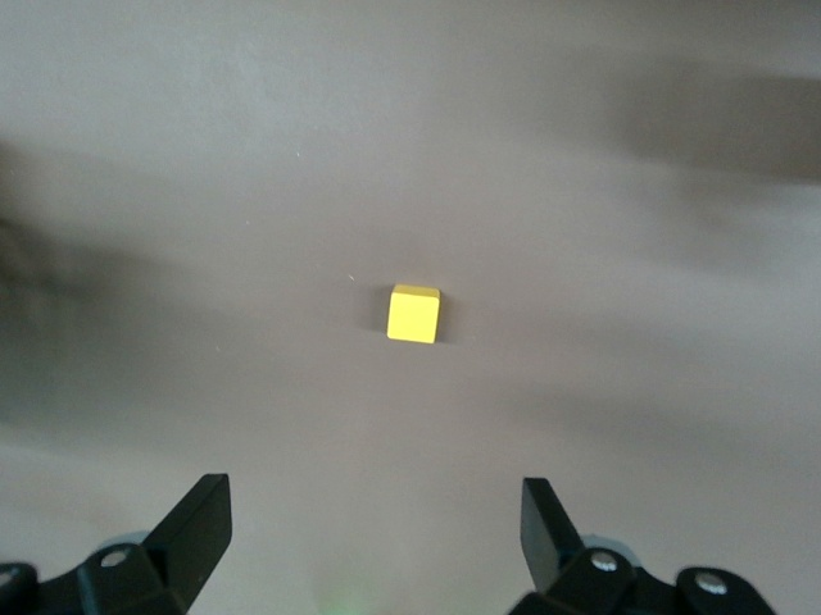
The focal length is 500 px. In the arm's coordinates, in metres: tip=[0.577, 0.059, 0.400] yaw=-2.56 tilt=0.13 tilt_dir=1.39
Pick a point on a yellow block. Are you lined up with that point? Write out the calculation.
Yellow block: at (413, 314)
Going straight down, the gripper lands at: (432, 292)
Offset right in the image ≈ -0.018 m
Offset up in the image ≈ -0.020 m
Image right, in the arm's axes = (cos(yaw), sin(yaw)) = (cos(-2.56), sin(-2.56)) = (-0.836, -0.549)
Image up, in the arm's axes = (-sin(yaw), cos(yaw)) = (0.549, -0.836)
Move = offset right * image right + offset up * image up = -0.018 * (-0.836, -0.549) + (-0.020) * (0.549, -0.836) = (0.004, 0.027) m
Target = tip + move = (0.577, 0.059) + (0.004, 0.027) = (0.581, 0.086) m
Length of the move = sqrt(0.004^2 + 0.027^2) = 0.027 m
Lined up (within 0.02 m)? 0.027 >= 0.02, so no
